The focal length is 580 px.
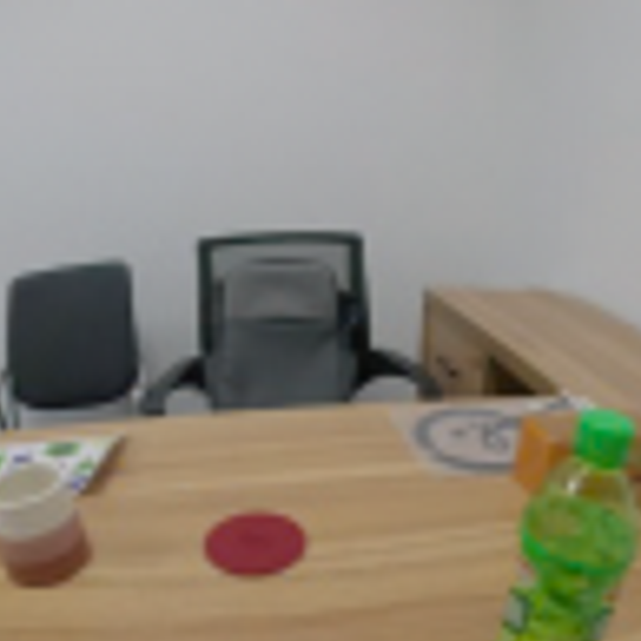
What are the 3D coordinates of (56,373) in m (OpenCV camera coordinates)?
(-0.710, 0.107, 1.444)

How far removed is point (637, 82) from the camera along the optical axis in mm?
1218

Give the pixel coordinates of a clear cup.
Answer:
(42, 518)

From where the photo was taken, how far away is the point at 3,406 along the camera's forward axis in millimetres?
1422

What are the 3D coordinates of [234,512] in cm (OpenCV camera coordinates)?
(-8.3, 17.7, 51.9)

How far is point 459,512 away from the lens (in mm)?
518

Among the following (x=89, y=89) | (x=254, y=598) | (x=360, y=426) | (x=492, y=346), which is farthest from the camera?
(x=89, y=89)

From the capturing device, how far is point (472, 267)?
6.182 ft

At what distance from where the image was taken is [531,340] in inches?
43.17

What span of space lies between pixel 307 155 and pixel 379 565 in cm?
146.3

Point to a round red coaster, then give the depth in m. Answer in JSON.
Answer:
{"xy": [254, 545], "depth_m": 0.465}

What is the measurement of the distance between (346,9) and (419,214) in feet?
2.378

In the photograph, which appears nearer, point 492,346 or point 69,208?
point 492,346

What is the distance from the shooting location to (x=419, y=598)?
0.401 meters

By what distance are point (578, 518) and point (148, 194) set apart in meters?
1.630

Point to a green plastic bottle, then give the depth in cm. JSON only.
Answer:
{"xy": [578, 565], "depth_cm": 23.2}

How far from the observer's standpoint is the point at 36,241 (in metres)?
1.627

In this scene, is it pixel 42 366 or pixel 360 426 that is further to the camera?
pixel 42 366

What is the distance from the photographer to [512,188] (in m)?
1.845

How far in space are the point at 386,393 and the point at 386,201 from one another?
650 millimetres
